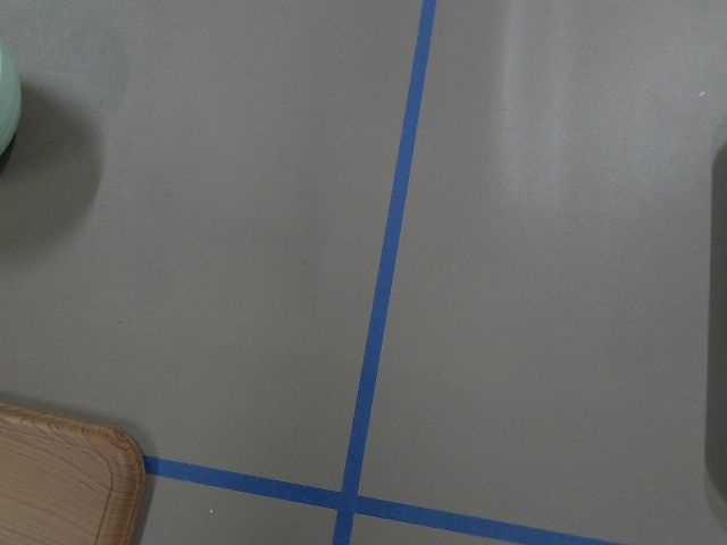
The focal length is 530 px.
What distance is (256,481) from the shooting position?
316mm

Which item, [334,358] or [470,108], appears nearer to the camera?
[334,358]

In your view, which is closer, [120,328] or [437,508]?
[437,508]

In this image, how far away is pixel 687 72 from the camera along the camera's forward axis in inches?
14.56

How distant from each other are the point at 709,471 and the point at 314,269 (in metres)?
0.267

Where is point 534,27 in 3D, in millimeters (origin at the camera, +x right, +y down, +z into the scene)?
(123, -179, 381)

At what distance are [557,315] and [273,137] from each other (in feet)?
0.731

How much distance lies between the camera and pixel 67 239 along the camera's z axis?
0.353 meters

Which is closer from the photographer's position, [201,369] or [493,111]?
[201,369]

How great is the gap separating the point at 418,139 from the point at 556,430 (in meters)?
0.208

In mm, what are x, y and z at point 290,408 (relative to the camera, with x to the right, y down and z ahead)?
(-45, 82, 325)

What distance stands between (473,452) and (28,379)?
28.0 centimetres

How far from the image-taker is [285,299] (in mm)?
340

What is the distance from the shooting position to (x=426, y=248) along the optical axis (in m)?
0.346

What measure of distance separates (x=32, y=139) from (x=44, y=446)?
0.693 ft

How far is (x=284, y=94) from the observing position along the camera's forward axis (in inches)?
14.71

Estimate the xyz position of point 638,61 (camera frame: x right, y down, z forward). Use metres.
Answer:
(0.194, -0.151, 0.372)

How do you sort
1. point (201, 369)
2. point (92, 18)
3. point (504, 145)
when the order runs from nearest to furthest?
point (201, 369)
point (504, 145)
point (92, 18)

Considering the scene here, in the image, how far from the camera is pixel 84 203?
359mm

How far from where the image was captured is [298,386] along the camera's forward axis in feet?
1.076

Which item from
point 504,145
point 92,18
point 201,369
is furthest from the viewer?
point 92,18

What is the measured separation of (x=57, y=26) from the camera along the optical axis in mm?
392

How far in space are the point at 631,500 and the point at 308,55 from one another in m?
0.358
